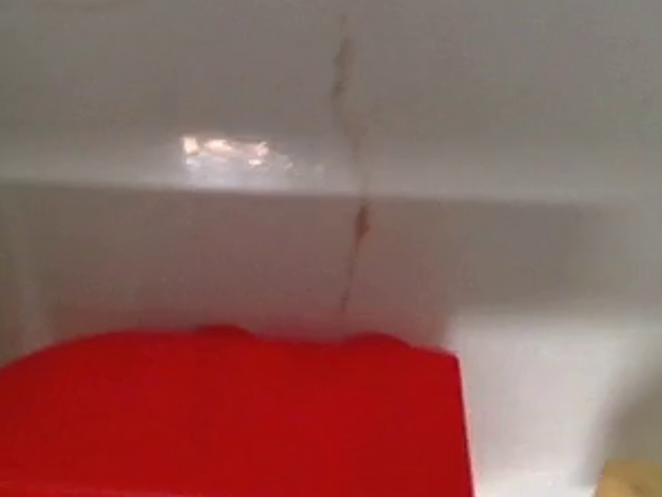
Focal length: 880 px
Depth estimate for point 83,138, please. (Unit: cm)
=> 7.9
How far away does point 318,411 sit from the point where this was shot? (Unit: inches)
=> 3.1
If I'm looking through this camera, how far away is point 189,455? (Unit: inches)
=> 2.9
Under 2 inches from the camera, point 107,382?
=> no
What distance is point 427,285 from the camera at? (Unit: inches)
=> 3.4
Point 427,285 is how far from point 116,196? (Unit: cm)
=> 3.1
